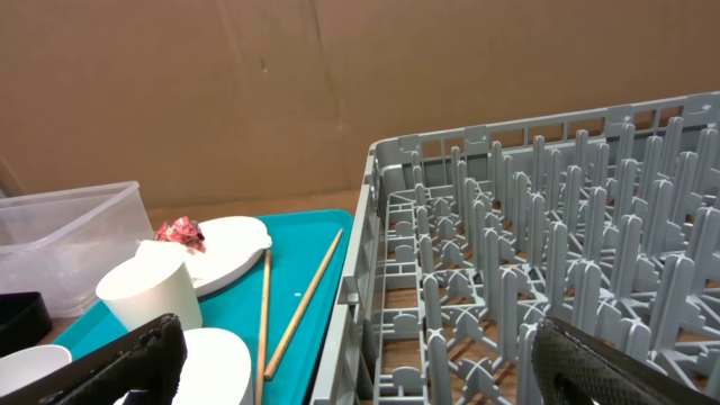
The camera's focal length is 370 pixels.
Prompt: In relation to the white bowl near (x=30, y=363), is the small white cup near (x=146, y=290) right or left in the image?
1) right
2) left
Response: 1) right

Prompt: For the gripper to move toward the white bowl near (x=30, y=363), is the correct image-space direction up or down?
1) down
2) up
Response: 1) down

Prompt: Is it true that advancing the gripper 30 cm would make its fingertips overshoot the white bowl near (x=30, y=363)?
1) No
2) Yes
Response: 2) Yes

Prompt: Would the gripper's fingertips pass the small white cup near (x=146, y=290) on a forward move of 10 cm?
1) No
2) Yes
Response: 1) No

